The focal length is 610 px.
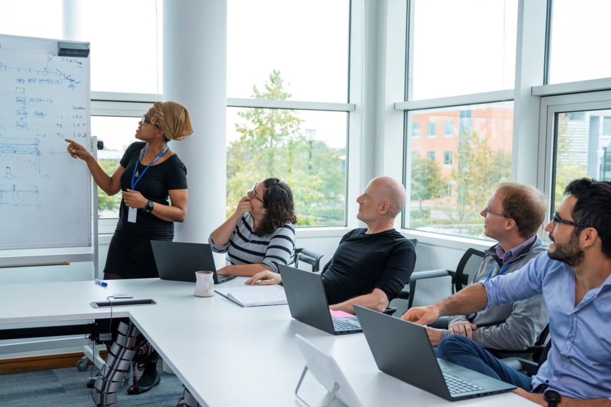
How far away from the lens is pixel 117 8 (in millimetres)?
4108

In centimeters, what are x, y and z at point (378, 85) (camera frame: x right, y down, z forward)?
(57, -93, 488)

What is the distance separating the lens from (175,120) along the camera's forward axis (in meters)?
3.33

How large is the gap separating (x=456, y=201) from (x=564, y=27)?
1.32 metres

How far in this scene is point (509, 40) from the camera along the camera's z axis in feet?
12.8

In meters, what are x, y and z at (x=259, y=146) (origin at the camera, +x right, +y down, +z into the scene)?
(-0.35, -0.43, 4.65)

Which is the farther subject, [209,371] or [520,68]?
[520,68]

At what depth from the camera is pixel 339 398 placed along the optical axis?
4.82ft

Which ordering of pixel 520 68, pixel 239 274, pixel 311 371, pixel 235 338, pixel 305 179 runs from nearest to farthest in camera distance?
pixel 311 371 → pixel 235 338 → pixel 239 274 → pixel 520 68 → pixel 305 179

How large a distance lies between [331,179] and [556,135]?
1.84 metres

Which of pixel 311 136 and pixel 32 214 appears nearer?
pixel 32 214

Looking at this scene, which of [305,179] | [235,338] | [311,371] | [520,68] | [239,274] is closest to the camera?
[311,371]

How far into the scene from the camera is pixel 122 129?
13.5 ft

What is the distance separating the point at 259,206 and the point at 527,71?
179 cm

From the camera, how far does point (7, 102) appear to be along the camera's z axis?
10.6ft

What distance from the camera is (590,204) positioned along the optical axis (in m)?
1.75

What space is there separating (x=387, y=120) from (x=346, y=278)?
7.39ft

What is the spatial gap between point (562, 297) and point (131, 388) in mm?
2535

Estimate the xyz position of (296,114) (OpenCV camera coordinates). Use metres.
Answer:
(-0.07, -0.69, 4.78)

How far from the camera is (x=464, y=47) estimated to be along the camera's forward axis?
14.0 ft

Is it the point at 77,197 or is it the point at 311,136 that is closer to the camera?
the point at 77,197

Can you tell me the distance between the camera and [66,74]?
340 cm

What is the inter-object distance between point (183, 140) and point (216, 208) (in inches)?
18.8
